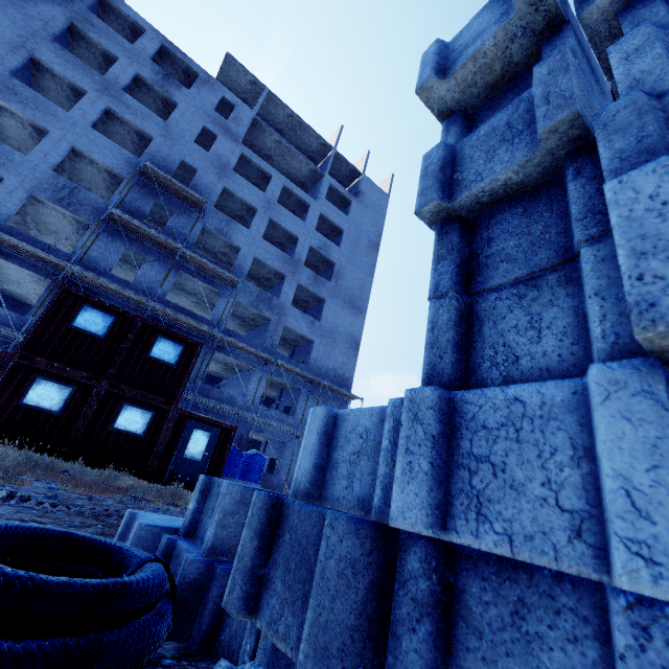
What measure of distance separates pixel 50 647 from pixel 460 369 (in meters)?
1.47

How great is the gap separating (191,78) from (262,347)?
74.6 ft

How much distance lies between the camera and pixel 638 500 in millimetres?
543

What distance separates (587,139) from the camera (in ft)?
3.28

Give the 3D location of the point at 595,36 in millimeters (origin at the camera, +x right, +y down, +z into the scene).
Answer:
(1052, -1204, 1350)

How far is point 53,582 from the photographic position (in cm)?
107

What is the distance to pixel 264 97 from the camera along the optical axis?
31.1m

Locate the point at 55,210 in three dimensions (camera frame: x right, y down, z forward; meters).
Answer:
(-16.24, -7.22, 19.50)

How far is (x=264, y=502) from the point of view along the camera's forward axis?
1248 millimetres

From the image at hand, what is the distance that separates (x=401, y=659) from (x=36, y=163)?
25.9m

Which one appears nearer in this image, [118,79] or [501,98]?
[501,98]

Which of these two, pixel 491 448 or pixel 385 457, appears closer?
pixel 491 448

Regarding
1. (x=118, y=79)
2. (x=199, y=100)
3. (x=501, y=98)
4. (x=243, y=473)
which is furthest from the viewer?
(x=199, y=100)

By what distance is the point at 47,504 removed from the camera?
150 inches

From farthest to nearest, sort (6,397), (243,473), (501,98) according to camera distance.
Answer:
(243,473) > (6,397) > (501,98)

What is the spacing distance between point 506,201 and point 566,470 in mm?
965

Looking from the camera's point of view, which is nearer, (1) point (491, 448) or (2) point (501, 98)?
(1) point (491, 448)

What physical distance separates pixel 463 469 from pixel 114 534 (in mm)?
4112

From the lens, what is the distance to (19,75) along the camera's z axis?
20.0 metres

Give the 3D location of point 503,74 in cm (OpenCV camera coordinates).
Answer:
(77, -118, 152)

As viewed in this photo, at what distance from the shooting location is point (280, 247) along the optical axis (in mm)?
30750

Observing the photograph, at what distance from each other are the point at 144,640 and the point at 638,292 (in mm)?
1811

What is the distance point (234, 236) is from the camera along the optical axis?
24.6 meters
